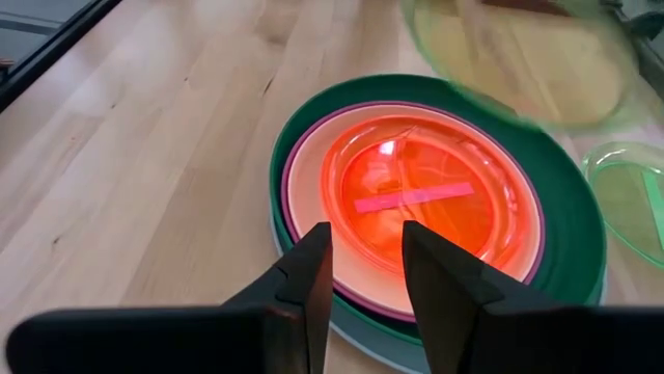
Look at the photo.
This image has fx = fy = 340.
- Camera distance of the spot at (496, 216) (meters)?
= 0.248
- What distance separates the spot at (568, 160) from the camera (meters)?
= 0.280
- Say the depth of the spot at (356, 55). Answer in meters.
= 0.411
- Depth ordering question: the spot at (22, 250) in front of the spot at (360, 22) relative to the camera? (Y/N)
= Y
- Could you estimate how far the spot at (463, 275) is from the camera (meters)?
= 0.070
